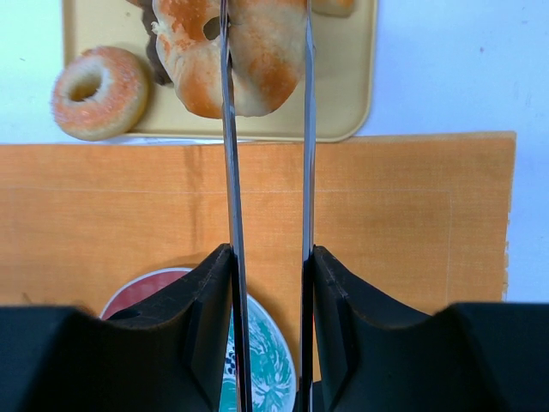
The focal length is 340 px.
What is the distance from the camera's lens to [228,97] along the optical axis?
171 mm

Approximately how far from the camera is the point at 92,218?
14.42 inches

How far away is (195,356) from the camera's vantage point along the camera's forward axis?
0.08 m

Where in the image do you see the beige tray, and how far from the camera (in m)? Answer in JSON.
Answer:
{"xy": [352, 77], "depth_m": 0.304}

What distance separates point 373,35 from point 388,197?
145 millimetres

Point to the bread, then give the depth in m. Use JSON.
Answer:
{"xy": [262, 60], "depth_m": 0.166}

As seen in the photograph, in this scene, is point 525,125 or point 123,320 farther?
point 525,125

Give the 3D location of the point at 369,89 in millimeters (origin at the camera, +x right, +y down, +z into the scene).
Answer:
(88, -103, 302)

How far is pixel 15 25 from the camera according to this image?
0.36m

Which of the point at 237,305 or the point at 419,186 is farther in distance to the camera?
the point at 419,186

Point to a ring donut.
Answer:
(99, 93)

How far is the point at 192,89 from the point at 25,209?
1.058 ft

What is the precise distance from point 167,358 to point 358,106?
0.943 ft

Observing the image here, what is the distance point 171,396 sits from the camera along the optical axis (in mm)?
68

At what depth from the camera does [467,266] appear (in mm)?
301

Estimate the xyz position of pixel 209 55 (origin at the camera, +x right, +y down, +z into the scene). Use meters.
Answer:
(-0.031, -0.075, 0.170)

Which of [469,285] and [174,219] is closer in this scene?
[469,285]

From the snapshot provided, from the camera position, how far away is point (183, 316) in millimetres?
73

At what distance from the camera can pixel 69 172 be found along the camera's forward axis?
365 millimetres

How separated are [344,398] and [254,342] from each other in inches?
10.92
